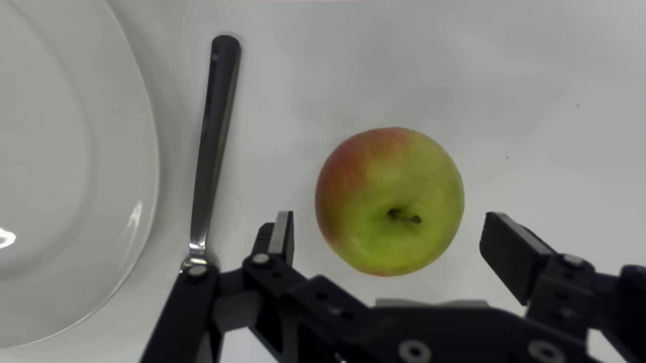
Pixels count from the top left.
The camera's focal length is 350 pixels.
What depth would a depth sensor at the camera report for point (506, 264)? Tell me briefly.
Looks like 13.7 cm.

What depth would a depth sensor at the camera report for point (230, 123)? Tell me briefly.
Looks like 19.6 cm.

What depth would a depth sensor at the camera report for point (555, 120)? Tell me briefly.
Looks like 19.5 cm.

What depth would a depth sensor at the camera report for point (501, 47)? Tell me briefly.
Looks like 18.4 cm.

